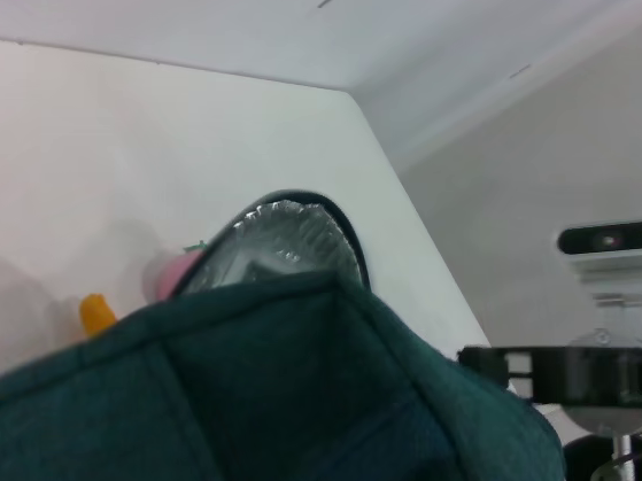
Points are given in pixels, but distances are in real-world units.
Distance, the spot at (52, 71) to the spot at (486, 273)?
119.6 cm.
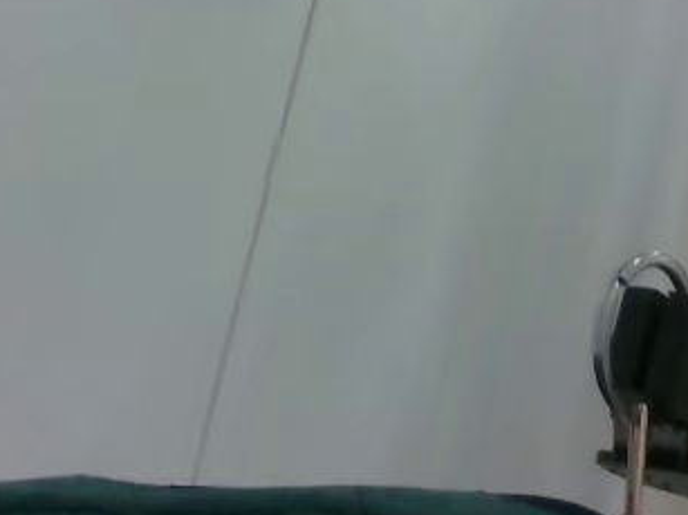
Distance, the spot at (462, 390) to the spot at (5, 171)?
46.2 cm.
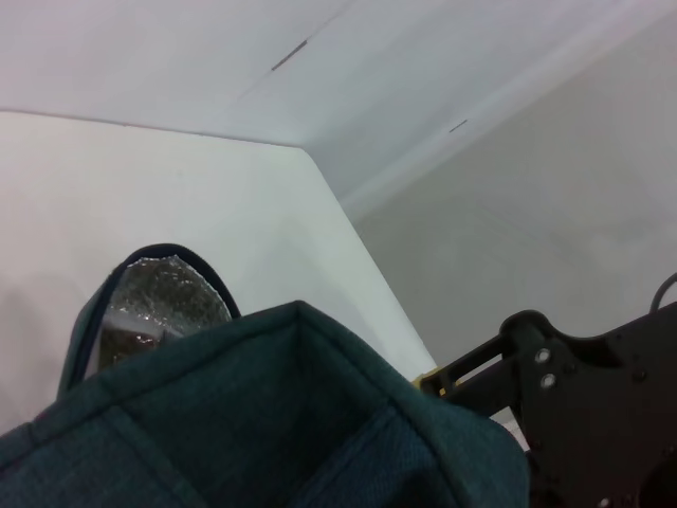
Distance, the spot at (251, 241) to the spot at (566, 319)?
103.7 cm.
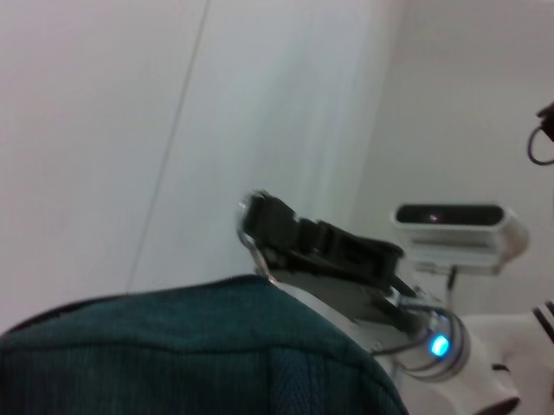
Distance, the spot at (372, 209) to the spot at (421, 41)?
47.5 cm.
